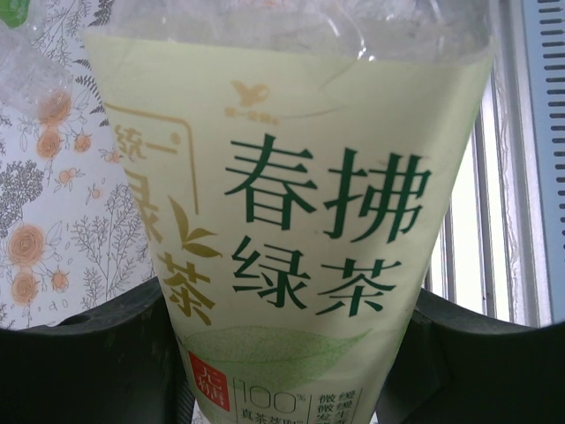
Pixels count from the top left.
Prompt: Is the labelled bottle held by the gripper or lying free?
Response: Held by the gripper

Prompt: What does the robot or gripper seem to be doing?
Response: Grasping a plastic bottle

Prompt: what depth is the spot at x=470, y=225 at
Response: 286mm

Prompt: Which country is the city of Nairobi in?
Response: Kenya

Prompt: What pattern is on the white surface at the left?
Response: It has a floral pattern with orange roses and grey leafy sprigs.

